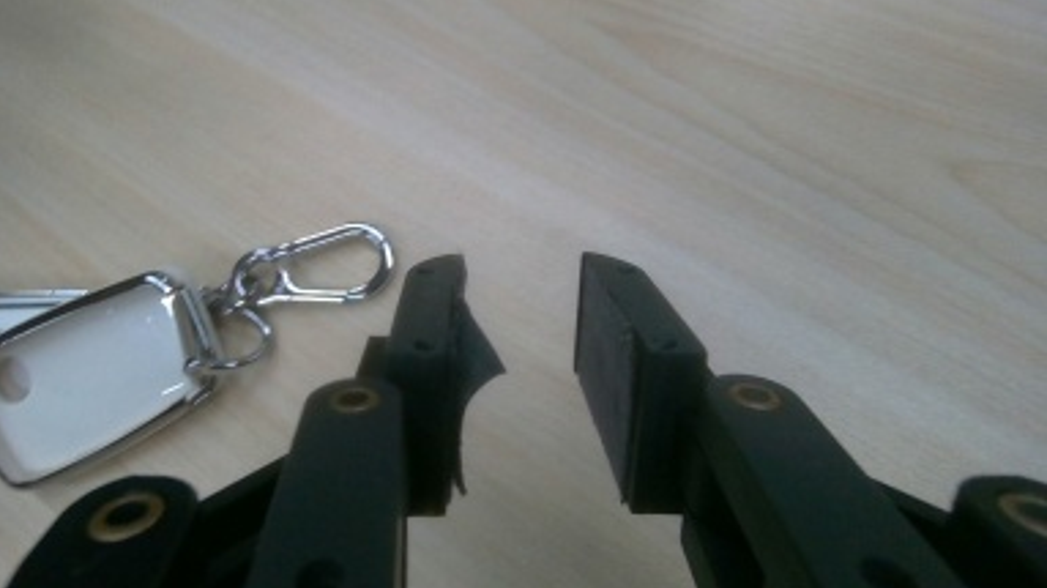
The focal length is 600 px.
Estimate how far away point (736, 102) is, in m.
0.165
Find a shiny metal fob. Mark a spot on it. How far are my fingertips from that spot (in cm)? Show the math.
Where the fingertips would meet: pixel (513, 297), depth ≈ 11.2 cm
Shiny metal fob: pixel (86, 378), depth ≈ 15.5 cm
Ahead = object depth - fingertip depth = 15.5 - 11.2 = 4.3 cm
Right of the fingertips ≈ -10.9 cm
Down from the fingertips ≈ 2.4 cm
Distance = √(ahead² + right² + down²) = √(4.3² + (-10.9)² + 2.4²) = 12.0 cm
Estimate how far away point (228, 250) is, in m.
0.180
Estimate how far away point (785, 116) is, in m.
0.161
